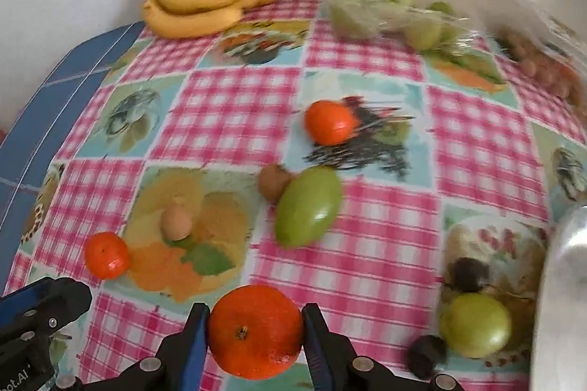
- When you look at this picture and think about how far things are from the camera, which would you say is nearer, the orange or the green mango?
= orange
- Can u tell how long the green mango is
Answer in inches. Digits only.
= 2
- camera to the green apple distance pls
Answer in inches. Digits only.
= 4
